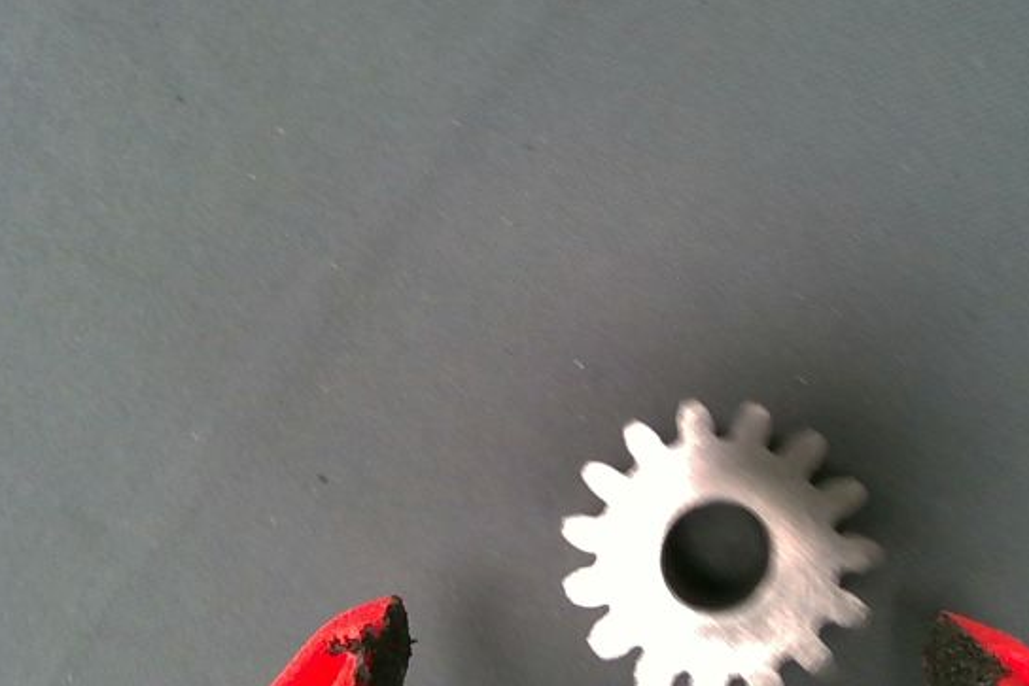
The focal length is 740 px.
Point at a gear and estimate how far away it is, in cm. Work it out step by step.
Pixel: (746, 639)
Edges: (604, 658), (824, 456)
Size in the image = sqrt((824 - 604)^2 + (658 - 456)^2) = 299 px
True size: about 4.6 cm
Distance = focal length * true size / size in the image = 740 * 4.6 / 299 = 11.4 cm
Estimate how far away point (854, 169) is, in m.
0.118
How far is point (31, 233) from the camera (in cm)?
13.8
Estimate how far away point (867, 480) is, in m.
0.115
